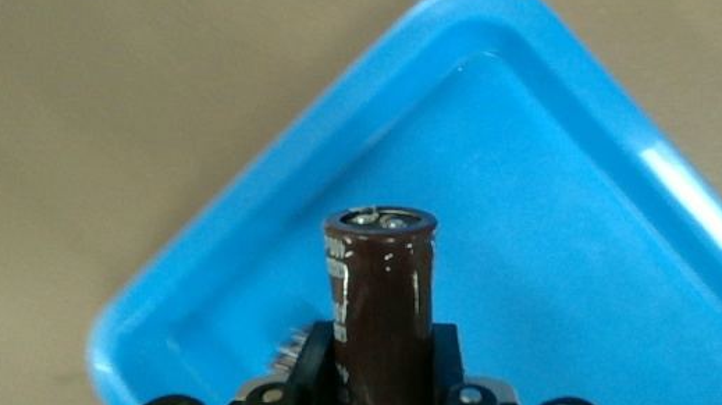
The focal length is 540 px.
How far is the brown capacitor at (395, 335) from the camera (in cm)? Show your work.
Real size ≈ 2.4 cm
Endpoints: (334, 335), (431, 335)
Size in pixels = 431 - 334 = 97 px
Depth = focal length × real size / size in pixels = 540 × 2.4 / 97 = 13.4 cm
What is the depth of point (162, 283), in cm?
23.2
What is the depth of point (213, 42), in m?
0.250
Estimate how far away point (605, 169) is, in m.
0.225
